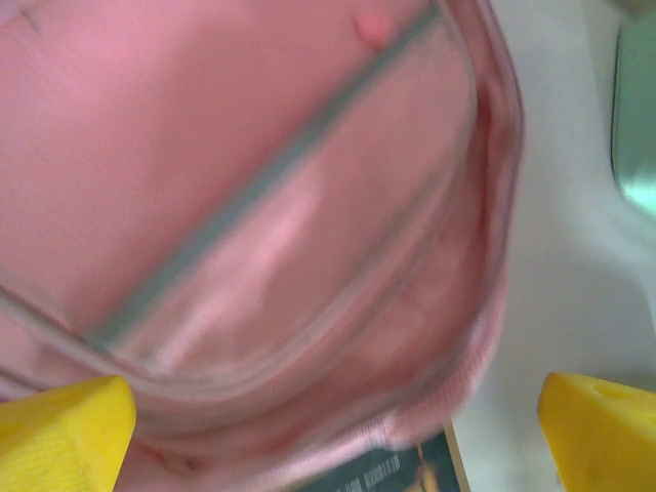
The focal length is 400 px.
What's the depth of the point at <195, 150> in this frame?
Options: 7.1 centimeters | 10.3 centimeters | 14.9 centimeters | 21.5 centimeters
14.9 centimeters
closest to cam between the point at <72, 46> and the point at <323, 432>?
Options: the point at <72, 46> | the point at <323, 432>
the point at <72, 46>
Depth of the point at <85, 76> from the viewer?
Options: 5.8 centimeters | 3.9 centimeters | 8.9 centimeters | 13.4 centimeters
13.4 centimeters
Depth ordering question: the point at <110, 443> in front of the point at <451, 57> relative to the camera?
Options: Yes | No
Yes
